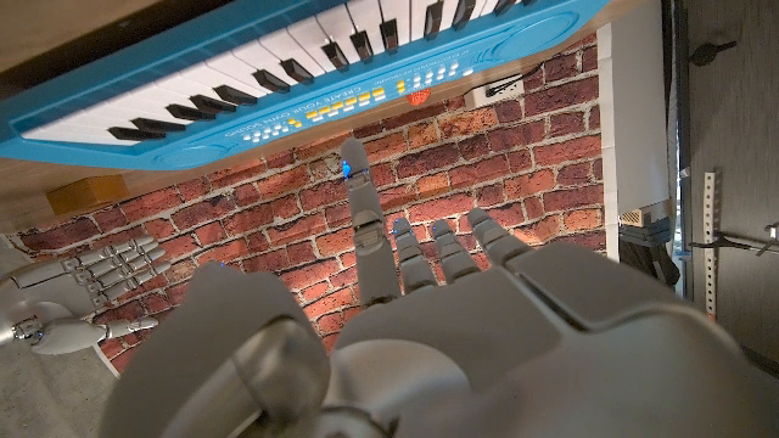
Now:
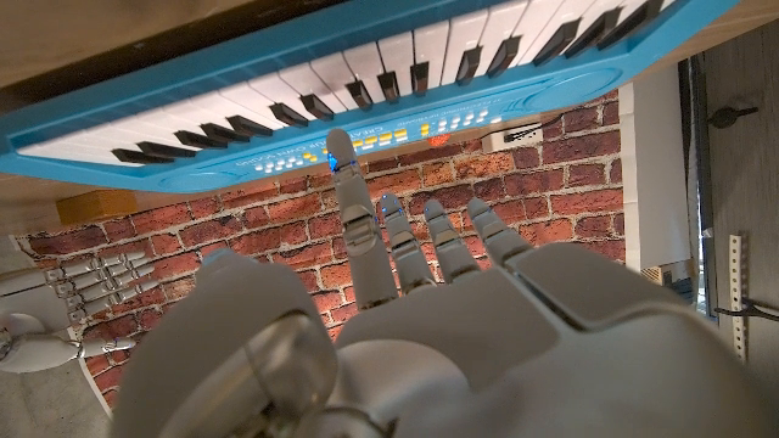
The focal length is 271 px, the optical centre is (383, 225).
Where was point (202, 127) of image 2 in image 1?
[191, 99]
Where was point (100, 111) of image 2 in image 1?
[96, 90]
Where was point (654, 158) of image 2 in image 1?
[636, 102]
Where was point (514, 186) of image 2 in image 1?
[498, 141]
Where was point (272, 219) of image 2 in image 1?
[262, 195]
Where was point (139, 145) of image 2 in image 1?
[133, 122]
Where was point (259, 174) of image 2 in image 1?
[247, 145]
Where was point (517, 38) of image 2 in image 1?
out of view
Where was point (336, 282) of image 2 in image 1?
[332, 250]
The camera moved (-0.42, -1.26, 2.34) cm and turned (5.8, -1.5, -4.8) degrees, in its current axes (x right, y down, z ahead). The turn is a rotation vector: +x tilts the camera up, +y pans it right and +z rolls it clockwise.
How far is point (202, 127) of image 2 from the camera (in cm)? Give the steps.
Match in image 1: (191, 99)
Lens distortion: small, but non-square pixels can throw off triangulation
Estimated depth ≈ 17.1 cm
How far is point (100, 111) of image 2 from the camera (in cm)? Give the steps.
Match in image 1: (96, 90)
Lens distortion: small, but non-square pixels can throw off triangulation
Estimated depth ≈ 14.7 cm
